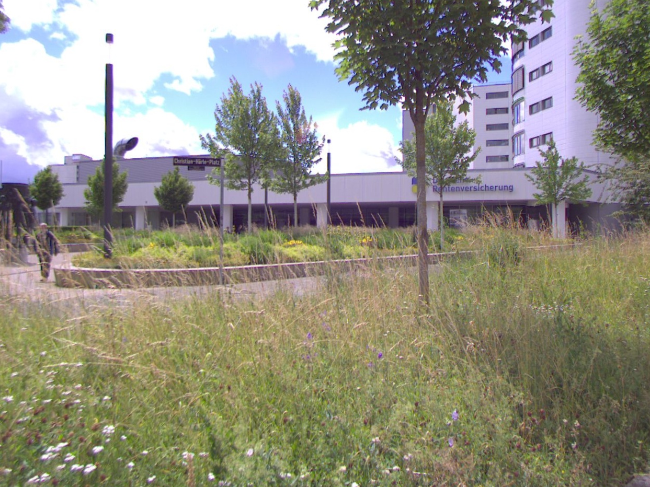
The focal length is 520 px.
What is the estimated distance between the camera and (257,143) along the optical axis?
19257 millimetres

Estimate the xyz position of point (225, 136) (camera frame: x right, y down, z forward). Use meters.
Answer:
(-4.16, -4.29, 21.51)

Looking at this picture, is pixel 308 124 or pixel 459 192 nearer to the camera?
pixel 308 124

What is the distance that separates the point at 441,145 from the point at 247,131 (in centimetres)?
777

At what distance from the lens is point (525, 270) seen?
8.02m

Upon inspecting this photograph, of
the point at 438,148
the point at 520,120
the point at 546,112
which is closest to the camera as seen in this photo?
the point at 438,148

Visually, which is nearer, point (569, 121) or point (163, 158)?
point (569, 121)

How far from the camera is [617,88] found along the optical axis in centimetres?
1151

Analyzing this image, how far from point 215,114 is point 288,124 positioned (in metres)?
3.12

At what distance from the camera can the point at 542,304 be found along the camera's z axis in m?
6.85

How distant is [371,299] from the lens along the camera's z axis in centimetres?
696

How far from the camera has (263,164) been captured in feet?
72.7

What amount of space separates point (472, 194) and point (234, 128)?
1056 inches

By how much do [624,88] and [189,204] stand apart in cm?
4544

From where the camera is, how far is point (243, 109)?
19.6 meters

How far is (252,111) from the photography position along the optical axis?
20.8 metres

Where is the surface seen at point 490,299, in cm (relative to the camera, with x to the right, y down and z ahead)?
(218, 71, 686)

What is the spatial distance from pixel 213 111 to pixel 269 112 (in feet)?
8.31

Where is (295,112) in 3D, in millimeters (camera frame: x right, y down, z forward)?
(-1327, -5643, 22960)

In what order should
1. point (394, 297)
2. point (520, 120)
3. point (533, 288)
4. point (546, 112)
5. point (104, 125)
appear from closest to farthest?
point (394, 297) → point (533, 288) → point (104, 125) → point (546, 112) → point (520, 120)

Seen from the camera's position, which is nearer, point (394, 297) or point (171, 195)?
point (394, 297)

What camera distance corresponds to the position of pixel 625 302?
6056 mm

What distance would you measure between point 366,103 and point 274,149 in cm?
1443
